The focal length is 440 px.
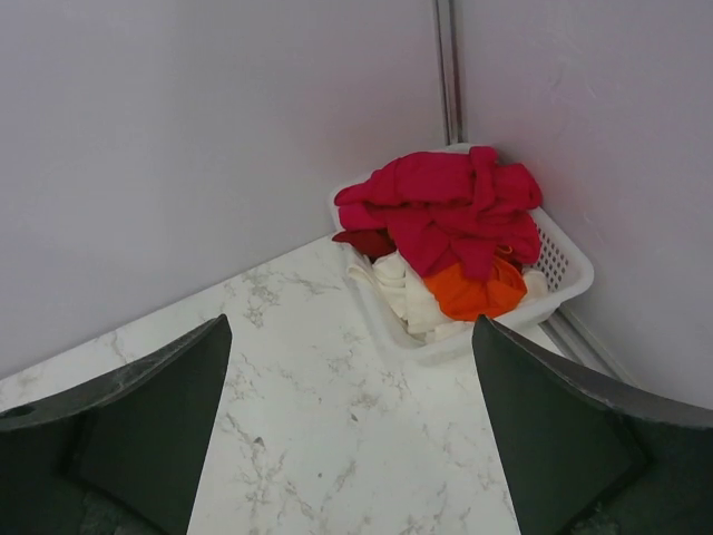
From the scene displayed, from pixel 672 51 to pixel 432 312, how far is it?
35.3 centimetres

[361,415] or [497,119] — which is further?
[497,119]

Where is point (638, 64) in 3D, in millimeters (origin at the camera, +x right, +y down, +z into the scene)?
(240, -172, 363)

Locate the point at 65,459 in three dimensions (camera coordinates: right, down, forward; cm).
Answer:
(-4.4, 2.9, 6.5)

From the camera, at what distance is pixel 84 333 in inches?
30.29

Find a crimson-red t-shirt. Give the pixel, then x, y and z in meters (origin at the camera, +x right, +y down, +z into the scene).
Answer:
(446, 205), at (0.116, -0.079, 0.550)

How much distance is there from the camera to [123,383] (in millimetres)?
90

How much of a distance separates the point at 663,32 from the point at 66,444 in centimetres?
44.0

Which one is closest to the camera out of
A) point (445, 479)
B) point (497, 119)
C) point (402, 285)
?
point (445, 479)

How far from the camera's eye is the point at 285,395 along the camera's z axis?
610mm

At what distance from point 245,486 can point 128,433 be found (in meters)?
0.524

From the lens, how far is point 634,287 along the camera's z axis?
48.2 centimetres

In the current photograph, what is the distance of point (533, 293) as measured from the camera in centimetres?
54.8

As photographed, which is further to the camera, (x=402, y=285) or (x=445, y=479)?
(x=402, y=285)

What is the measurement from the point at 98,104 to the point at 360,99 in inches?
13.88

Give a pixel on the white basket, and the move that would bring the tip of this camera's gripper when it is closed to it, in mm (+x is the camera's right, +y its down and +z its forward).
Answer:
(563,273), offset (266, -14, 400)

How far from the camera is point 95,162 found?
0.584 m

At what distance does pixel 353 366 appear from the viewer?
615mm

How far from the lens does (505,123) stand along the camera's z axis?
23.77 inches
